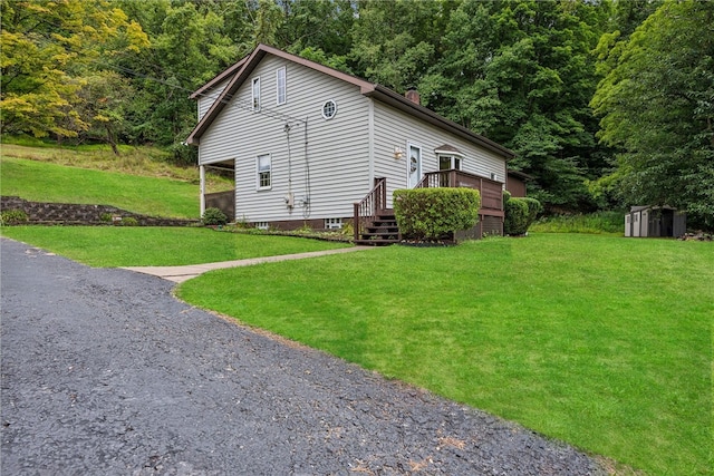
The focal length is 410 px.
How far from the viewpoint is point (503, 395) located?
9.80ft

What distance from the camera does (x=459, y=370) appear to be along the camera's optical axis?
11.0 ft

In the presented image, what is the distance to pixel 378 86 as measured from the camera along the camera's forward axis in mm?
11945

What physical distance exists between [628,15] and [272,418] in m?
32.5

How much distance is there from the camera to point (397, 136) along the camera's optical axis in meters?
13.5

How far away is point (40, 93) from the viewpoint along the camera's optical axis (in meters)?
19.6

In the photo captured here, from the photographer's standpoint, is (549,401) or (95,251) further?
(95,251)

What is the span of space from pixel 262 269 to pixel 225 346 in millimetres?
3444

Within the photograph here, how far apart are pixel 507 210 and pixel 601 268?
7893mm

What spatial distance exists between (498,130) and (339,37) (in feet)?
55.4

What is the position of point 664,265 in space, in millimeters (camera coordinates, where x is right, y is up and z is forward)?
(5391, -489, 7207)

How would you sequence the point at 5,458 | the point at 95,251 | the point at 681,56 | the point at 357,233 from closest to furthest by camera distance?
the point at 5,458 → the point at 95,251 → the point at 357,233 → the point at 681,56

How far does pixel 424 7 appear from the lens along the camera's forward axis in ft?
107

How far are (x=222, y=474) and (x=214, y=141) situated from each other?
17485mm

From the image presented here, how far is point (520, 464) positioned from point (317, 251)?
7.90 meters

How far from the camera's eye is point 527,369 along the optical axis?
131 inches

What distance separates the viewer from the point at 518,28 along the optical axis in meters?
29.1

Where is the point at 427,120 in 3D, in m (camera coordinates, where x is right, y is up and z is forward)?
(2.54, 4.21, 14.75)

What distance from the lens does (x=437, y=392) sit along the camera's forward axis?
120 inches

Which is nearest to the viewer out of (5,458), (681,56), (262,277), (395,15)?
(5,458)

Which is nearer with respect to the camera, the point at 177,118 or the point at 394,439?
the point at 394,439

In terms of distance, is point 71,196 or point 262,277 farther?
point 71,196

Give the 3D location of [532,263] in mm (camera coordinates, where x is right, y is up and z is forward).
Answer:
(3164, -462, 7398)
